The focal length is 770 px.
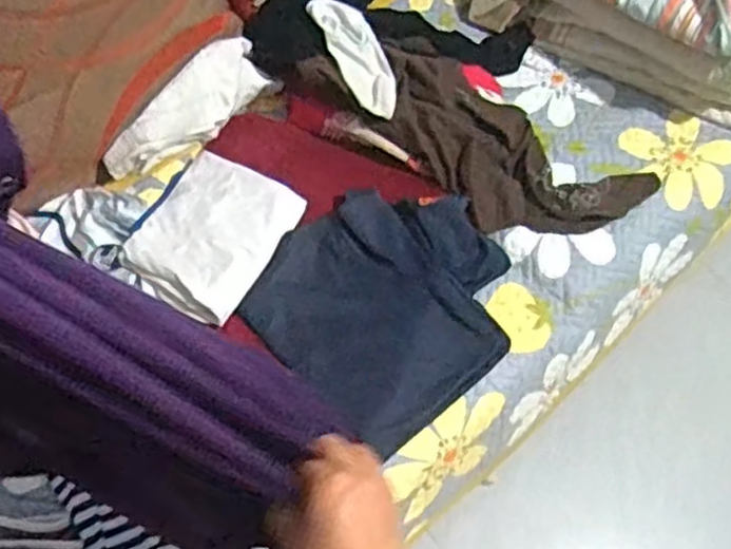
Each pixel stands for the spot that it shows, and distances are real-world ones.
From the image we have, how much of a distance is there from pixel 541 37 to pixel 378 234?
45.4 cm

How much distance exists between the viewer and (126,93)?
43.94 inches

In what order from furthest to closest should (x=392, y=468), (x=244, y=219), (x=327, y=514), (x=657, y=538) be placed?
(x=657, y=538)
(x=244, y=219)
(x=392, y=468)
(x=327, y=514)

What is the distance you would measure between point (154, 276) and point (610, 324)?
2.167 feet

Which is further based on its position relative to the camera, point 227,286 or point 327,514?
point 227,286

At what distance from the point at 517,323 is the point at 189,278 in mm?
446

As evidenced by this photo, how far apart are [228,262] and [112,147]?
10.75 inches

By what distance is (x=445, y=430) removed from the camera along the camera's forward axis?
98.5cm

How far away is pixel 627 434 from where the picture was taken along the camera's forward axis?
4.572 feet

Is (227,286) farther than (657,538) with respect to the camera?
No

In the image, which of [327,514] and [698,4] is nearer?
[327,514]

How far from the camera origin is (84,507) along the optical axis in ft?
3.05

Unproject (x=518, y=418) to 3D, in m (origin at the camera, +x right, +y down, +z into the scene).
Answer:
(0.216, 0.203, 1.082)

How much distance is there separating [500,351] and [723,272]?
0.85 m

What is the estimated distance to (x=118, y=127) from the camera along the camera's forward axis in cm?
113.8

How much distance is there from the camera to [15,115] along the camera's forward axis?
103.0 cm

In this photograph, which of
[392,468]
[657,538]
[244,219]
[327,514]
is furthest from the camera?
[657,538]

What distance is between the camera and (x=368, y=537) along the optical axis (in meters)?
0.48

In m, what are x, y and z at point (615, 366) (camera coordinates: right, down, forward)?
(0.469, 0.173, 1.437)

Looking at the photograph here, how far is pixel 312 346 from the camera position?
1.03 meters

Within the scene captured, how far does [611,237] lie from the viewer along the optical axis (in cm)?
110.5

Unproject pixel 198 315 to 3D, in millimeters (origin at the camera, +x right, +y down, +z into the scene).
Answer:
(-224, 54, 1029)

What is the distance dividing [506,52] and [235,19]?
1.438 feet
